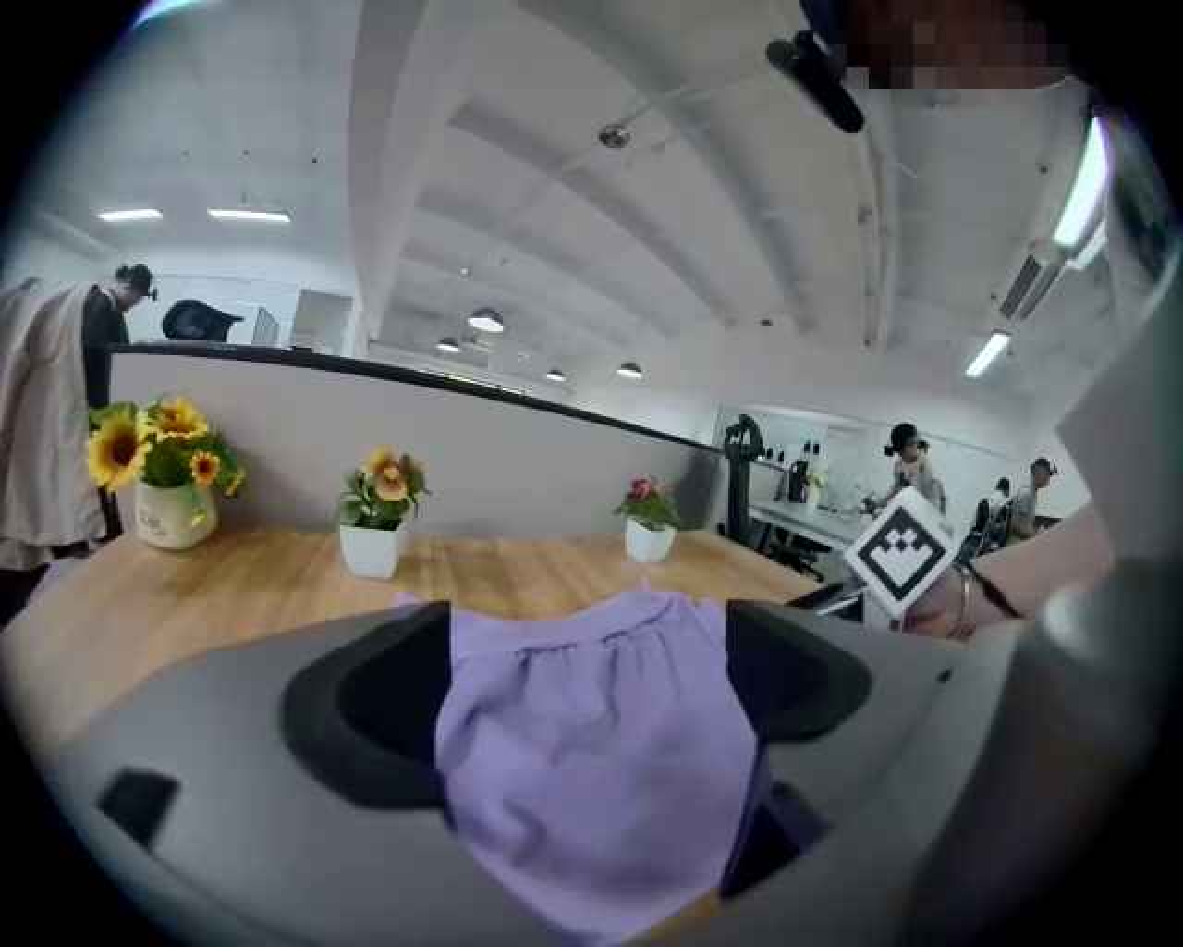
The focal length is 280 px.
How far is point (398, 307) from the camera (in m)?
4.350
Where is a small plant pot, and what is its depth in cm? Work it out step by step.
Location: (642, 544)
Endpoints: (625, 538), (670, 548)
Apparent span = sqrt((670 - 625)**2 + (548 - 538)**2) = 46 px
Real span ~ 8.5 cm
Depth = focal length * real span / apparent span = 280 * 8.5 / 46 = 51.7 cm
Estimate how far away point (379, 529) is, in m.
0.256
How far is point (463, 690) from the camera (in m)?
0.163
